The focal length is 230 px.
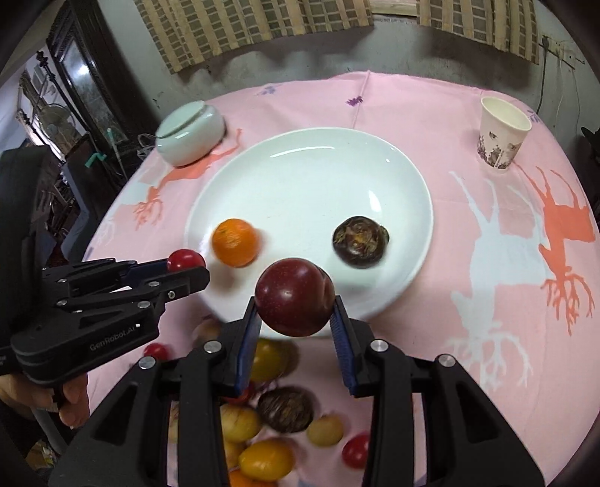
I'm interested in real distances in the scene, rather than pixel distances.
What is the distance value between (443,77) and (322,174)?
83.6cm

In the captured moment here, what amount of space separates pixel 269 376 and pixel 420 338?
123 millimetres

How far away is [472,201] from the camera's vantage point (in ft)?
0.65

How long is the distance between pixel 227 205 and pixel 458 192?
275mm

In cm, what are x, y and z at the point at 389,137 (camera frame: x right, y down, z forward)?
(12.5, -14.7, 27.2)

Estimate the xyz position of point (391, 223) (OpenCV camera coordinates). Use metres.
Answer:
(0.091, -0.021, 0.208)

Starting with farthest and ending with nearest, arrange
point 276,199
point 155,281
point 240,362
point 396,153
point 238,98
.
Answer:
point 238,98
point 276,199
point 396,153
point 155,281
point 240,362

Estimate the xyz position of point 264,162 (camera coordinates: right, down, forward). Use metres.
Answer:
(-0.044, -0.109, 0.289)

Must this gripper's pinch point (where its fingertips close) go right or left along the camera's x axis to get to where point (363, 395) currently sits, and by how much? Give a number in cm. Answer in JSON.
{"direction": "right", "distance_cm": 2.1}

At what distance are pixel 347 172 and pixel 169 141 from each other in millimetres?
304

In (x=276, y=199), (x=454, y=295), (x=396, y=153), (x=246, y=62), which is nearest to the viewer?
(x=454, y=295)

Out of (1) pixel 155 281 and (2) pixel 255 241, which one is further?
(2) pixel 255 241

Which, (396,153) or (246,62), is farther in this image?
(246,62)

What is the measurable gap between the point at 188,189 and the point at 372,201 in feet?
0.91

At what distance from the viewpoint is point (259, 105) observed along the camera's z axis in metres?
0.40

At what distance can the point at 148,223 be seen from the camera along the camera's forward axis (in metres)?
0.32

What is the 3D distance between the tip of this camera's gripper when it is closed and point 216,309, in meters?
0.09

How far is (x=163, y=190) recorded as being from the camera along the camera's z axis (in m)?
0.35

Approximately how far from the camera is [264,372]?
0.495ft

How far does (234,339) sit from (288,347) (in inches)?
4.55

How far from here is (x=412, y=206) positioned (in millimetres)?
197

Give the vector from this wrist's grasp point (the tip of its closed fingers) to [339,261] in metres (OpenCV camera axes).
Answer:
(0.037, -0.022, 0.076)

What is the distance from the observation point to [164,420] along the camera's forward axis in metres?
0.05

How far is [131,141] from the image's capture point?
1027mm

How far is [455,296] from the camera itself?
163mm

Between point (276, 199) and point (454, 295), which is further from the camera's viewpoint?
point (276, 199)

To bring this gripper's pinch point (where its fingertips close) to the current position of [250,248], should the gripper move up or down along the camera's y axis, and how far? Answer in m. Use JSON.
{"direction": "up", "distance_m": 0.033}
